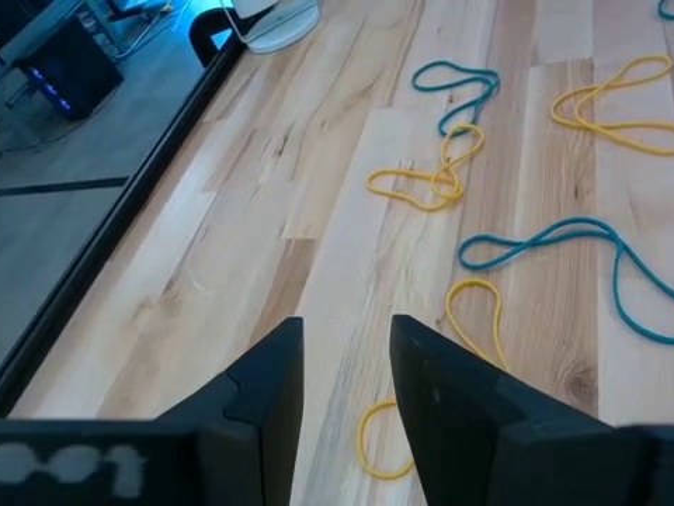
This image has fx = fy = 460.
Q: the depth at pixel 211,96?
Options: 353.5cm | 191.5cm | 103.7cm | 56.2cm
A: 56.2cm
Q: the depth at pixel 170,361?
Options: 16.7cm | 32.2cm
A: 32.2cm
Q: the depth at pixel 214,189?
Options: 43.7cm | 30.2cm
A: 43.7cm
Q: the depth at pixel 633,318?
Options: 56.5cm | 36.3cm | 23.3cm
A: 23.3cm
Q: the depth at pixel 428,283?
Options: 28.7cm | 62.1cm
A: 28.7cm
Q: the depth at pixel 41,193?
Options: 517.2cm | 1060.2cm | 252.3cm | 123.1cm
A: 252.3cm
